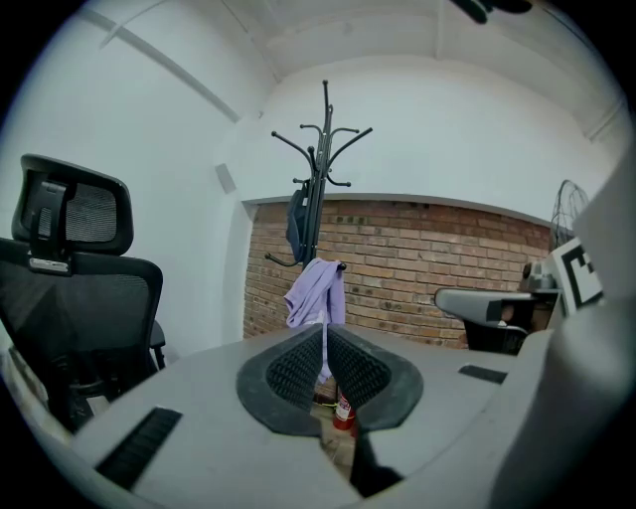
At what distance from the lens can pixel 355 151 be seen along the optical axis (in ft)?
2.462

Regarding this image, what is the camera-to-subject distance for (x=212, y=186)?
0.904m

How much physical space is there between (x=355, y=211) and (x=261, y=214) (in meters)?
0.732

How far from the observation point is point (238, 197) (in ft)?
3.349

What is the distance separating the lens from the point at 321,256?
3.013 feet

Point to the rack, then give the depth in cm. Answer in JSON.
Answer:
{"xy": [320, 189], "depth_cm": 48.6}

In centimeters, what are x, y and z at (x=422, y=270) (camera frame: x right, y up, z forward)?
(54.9, -9.3, 70.2)

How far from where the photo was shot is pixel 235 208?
1000mm

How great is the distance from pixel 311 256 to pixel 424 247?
634mm

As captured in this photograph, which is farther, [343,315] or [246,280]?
[246,280]

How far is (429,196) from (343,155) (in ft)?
1.705

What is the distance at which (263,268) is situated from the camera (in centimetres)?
107.6

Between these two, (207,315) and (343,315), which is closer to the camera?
(343,315)

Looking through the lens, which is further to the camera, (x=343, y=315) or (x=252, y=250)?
(x=252, y=250)

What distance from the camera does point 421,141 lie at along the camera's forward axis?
62.0 centimetres

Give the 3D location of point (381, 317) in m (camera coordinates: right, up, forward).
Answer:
(0.341, -0.355, 0.757)

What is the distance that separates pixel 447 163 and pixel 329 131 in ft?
2.082

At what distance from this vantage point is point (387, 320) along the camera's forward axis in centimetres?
74.3
